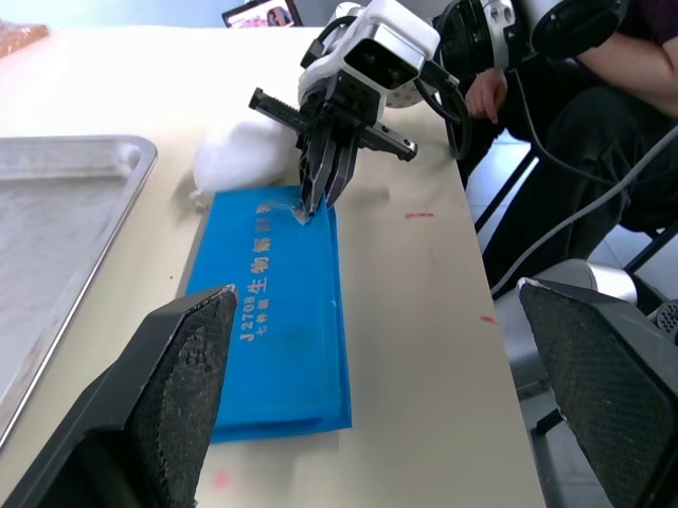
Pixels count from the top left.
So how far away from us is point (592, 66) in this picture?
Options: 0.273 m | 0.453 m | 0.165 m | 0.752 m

0.752 m

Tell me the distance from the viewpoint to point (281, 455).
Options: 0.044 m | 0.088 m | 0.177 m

0.177 m

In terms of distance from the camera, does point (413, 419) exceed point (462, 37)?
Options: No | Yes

No

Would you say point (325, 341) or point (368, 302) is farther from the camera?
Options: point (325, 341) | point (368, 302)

point (368, 302)

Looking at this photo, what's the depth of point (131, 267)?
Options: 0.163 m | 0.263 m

0.263 m

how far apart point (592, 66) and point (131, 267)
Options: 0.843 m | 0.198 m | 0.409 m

0.843 m

